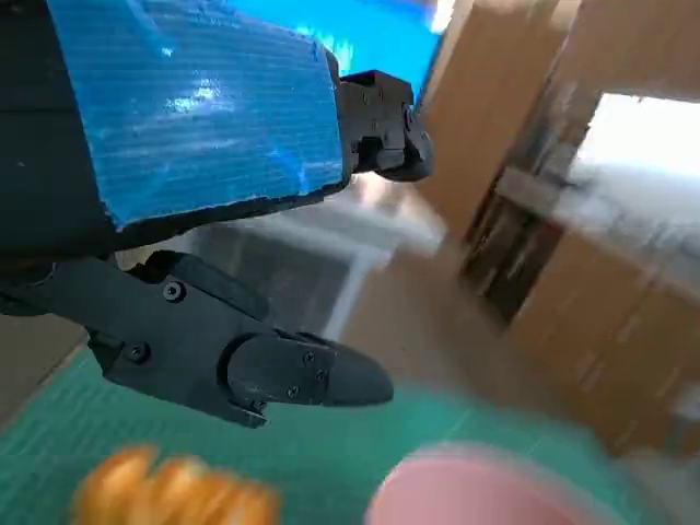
Say whether the spot at pixel (535, 141) is located less than 4.1 ft from the camera that shot this. Reply YES or NO.
NO
Can you tell how far the spot at pixel (406, 364) is from the camera? Give it in feet.
around 5.9 ft
I'm trying to figure out how much farther back the spot at pixel (539, 333) is than the spot at pixel (92, 403). Any idea? Give it in feet.
around 6.4 ft
The spot at pixel (605, 170) — depth? Give it in feet.
around 8.0 ft
